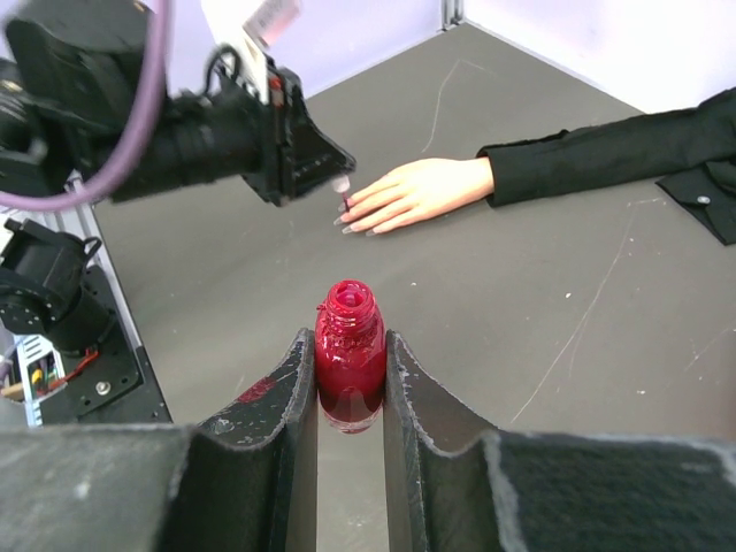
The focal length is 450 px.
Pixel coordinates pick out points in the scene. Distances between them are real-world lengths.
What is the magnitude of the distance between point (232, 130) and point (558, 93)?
54.4 centimetres

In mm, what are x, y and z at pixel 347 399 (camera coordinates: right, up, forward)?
(-5, -32, 120)

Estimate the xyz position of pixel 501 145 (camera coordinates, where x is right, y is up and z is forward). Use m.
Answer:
(0.158, 0.158, 0.529)

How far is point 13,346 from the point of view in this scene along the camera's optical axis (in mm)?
521

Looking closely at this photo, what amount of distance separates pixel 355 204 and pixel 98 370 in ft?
1.131

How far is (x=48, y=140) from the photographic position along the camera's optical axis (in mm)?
260

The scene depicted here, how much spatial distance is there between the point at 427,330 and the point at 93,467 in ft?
1.448

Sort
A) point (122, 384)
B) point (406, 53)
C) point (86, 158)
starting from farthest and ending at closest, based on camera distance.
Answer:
point (406, 53) > point (122, 384) > point (86, 158)

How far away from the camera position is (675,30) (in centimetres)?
56.1

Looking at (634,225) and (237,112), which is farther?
(634,225)

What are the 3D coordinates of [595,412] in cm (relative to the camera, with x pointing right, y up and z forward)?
(20.1, -11.7, 39.6)

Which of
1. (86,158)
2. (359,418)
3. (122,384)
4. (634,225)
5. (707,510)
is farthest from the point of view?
(634,225)

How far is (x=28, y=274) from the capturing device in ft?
1.292

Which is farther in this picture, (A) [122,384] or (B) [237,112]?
(A) [122,384]

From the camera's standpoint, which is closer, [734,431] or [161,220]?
[734,431]

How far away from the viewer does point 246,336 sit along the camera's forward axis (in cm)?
49.0

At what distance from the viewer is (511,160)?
520 millimetres

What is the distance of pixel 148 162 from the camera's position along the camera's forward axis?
0.283m

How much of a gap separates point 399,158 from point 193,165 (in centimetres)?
37.4

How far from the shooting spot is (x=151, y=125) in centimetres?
26.0

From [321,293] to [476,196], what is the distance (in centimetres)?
21.6

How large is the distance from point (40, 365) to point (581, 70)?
834 millimetres

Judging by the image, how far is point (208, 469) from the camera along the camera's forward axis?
38 millimetres
